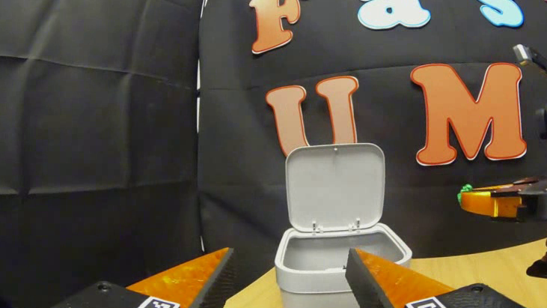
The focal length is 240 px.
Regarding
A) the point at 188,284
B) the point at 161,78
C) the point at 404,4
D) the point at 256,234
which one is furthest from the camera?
the point at 256,234

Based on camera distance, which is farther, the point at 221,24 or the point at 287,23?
the point at 221,24

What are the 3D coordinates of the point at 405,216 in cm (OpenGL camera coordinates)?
(42.2, -23.7, -66.7)

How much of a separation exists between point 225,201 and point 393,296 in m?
0.92

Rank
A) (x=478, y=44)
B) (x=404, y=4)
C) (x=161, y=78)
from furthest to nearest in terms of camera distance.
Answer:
(x=161, y=78) → (x=404, y=4) → (x=478, y=44)

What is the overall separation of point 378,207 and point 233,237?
26.38 inches

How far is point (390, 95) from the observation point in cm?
63.6

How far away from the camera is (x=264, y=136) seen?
35.12 inches

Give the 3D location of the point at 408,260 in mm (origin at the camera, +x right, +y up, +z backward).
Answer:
(215, -203, -311)

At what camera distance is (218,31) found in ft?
3.15

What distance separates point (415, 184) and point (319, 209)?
1.183ft

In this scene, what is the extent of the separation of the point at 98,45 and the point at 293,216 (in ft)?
2.73

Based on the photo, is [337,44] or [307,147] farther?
[337,44]

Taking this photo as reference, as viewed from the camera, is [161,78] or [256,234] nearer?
[161,78]

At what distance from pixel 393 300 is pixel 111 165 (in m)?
0.79

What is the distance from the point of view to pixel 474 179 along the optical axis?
0.54 m

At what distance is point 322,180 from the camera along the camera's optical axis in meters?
0.49

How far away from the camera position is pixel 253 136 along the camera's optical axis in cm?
90.4

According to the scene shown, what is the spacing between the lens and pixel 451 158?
56.9cm

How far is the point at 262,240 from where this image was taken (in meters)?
0.95

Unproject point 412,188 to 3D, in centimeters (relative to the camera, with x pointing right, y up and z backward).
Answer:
(42.6, -12.9, -64.4)

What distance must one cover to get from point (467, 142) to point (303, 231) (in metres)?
0.55

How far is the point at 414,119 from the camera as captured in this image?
612mm
